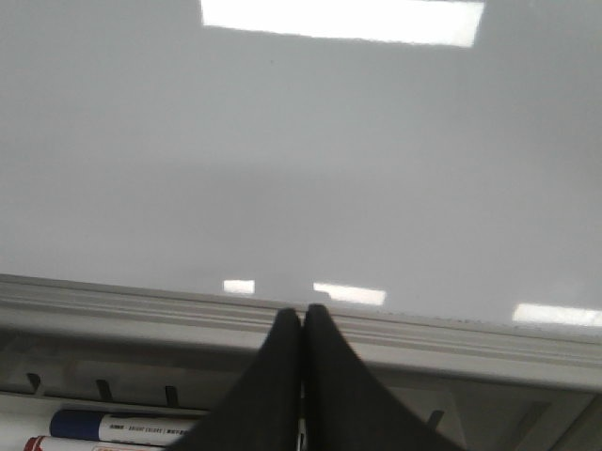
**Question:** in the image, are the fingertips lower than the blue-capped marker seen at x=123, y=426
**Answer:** no

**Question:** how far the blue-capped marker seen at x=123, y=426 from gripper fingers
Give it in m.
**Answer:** 0.214 m

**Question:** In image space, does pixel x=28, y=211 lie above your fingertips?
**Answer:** yes

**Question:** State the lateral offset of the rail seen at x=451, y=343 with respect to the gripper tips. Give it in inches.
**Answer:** right by 2.1 in

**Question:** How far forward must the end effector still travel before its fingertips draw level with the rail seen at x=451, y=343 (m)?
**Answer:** 0.041 m

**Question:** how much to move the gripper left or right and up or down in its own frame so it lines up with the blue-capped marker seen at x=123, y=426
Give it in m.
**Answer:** left by 0.107 m, then down by 0.144 m

